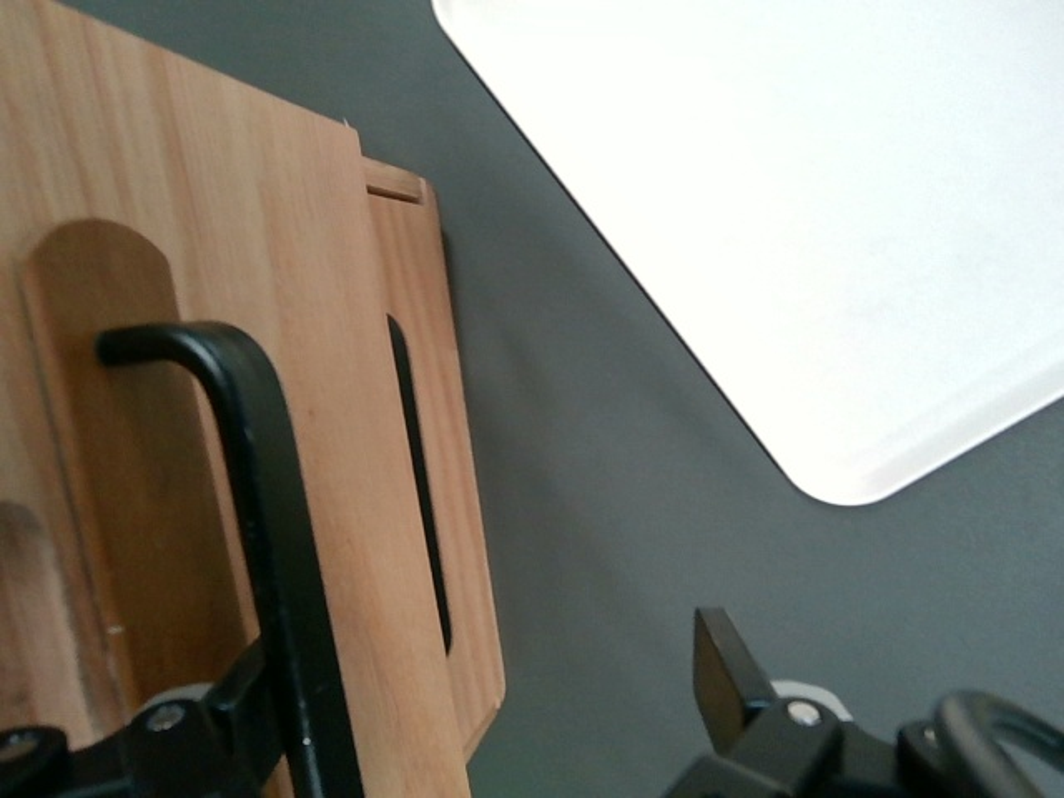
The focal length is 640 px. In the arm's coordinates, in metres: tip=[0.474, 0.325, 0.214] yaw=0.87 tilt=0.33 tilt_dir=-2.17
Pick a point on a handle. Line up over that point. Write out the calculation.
Handle: at (275, 501)
Spot straight below the gripper: (653, 427)
Gap right in the picture ≈ -0.027 m
Gap up in the picture ≈ 0.041 m, after correcting for the viewing angle (in raw pixels, the point is below the landing spot)
Picture right, in the arm's axes = (cos(yaw), sin(yaw)) = (cos(0.87), sin(0.87)) = (0.645, 0.764)
Picture up, in the arm's axes = (-sin(yaw), cos(yaw)) = (-0.764, 0.645)
Move = gap right * picture right + gap up * picture up = -0.027 * (0.645, 0.764) + 0.041 * (-0.764, 0.645) = (-0.049, 0.006) m
Target = tip + move = (0.474, 0.325) + (-0.049, 0.006) = (0.425, 0.331) m
Distance to move = sqrt((-0.049)^2 + 0.006^2) = 0.049 m
Lined up already (within 0.02 m)? 0.049 >= 0.02, so no
